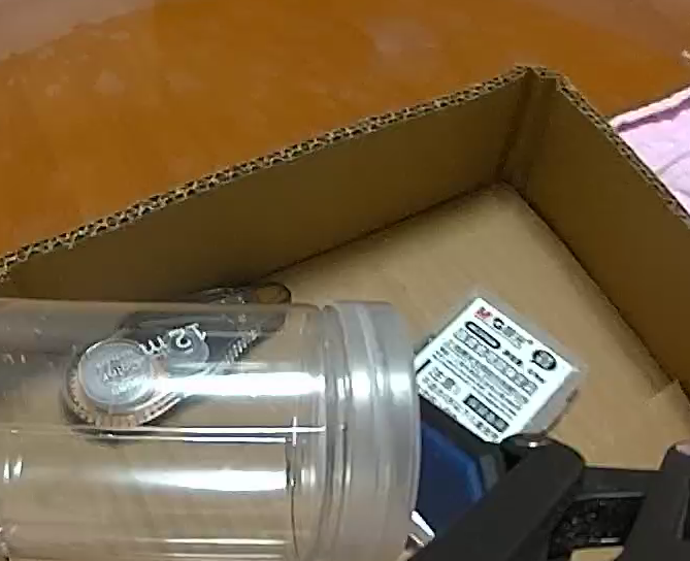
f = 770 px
Find the depth of the surface at x=643, y=37. (Unit: cm) Return JSON. Answer: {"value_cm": 42.7}
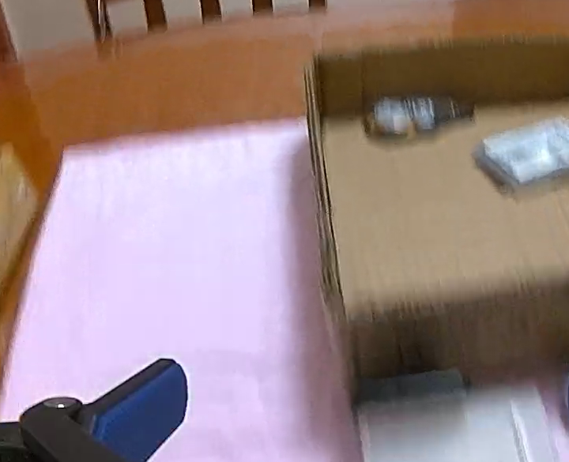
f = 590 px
Find the depth of the correction tape dispenser at x=417, y=113. (Unit: cm) Return JSON. Answer: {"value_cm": 43.5}
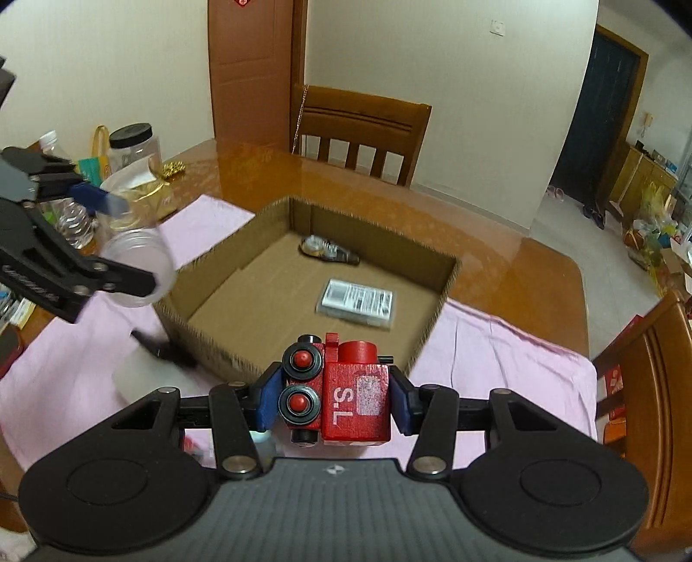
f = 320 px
Find the depth of the pink cloth at x=497, y=359. (Unit: cm) Return JSON. Answer: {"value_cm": 35.3}
